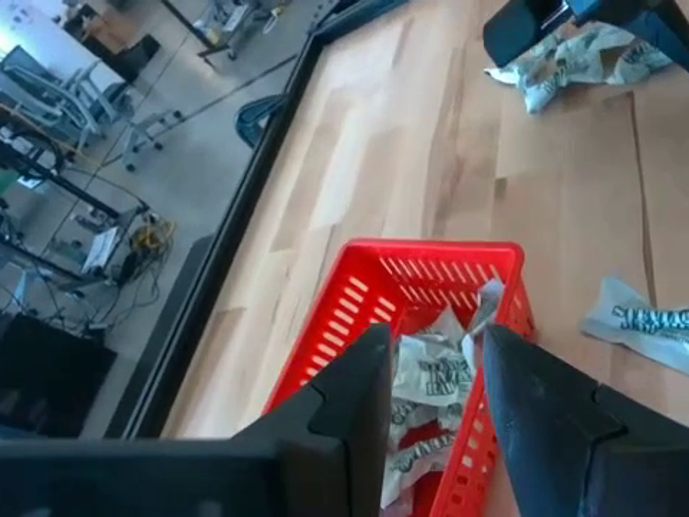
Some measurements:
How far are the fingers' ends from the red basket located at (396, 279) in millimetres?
161 mm
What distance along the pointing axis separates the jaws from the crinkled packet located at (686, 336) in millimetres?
74 mm
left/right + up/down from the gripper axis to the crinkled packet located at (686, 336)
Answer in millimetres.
111 mm right, 39 mm down
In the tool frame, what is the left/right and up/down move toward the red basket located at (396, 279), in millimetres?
10 mm left, 46 mm down
